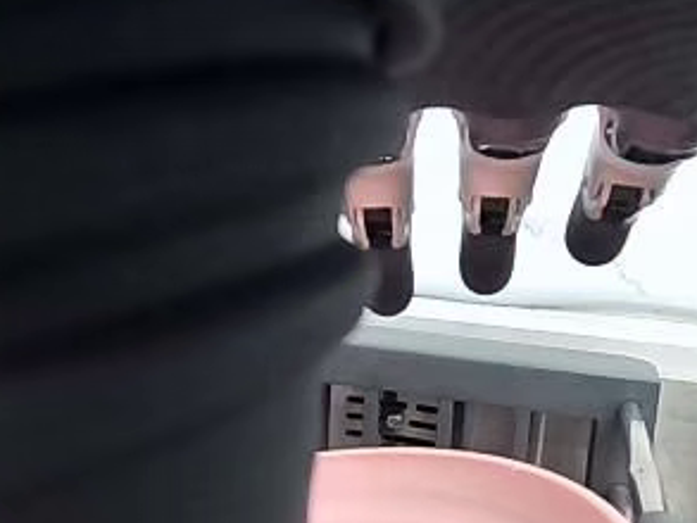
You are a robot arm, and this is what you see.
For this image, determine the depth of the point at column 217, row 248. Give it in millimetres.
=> 58 mm.
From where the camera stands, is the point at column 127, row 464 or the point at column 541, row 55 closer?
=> The point at column 127, row 464.
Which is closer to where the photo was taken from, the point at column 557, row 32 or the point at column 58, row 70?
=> The point at column 58, row 70.
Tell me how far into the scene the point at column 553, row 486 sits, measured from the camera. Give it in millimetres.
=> 175 mm.
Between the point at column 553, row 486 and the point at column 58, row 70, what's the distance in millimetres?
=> 160 mm.
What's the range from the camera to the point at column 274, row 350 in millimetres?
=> 62 mm.
